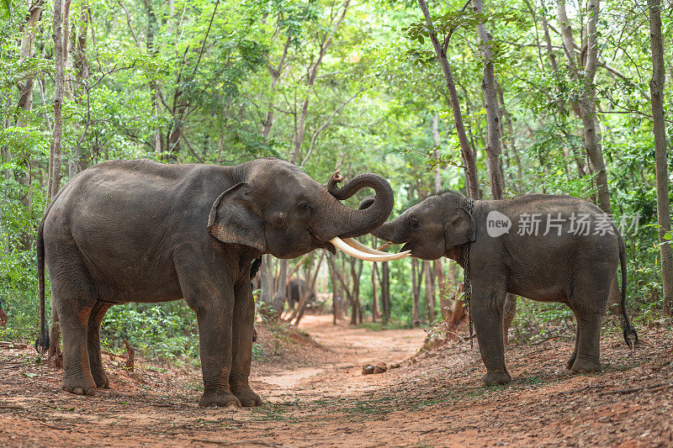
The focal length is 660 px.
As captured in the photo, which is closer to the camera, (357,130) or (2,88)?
(2,88)

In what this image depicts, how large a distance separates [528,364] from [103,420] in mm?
5753

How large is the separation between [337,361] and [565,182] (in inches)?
317

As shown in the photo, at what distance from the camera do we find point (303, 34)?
1909 centimetres

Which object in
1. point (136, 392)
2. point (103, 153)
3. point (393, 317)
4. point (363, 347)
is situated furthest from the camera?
point (393, 317)

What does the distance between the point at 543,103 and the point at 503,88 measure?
6160 millimetres

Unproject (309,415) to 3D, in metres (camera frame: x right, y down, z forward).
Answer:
(-0.28, 1.96, 6.73)

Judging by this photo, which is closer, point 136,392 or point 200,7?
point 136,392

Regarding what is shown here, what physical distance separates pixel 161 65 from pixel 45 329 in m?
5.29

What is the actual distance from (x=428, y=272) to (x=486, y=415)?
71.8ft

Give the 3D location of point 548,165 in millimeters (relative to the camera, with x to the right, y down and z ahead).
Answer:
(4351, -1206, 13484)

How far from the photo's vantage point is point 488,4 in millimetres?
15523

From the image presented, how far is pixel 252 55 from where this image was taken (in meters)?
15.7

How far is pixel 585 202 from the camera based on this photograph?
8.06 meters

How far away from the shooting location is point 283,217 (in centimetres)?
725

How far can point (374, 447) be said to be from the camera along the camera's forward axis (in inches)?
185

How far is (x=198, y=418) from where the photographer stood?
6.21 meters

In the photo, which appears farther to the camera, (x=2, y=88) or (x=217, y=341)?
(x=2, y=88)

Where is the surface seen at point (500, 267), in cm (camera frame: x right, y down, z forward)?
(198, 53, 791)

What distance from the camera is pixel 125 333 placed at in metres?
11.8

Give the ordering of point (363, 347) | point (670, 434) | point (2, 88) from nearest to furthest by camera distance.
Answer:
point (670, 434) < point (2, 88) < point (363, 347)

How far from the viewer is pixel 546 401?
5.79 meters

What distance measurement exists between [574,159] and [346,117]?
10.4m
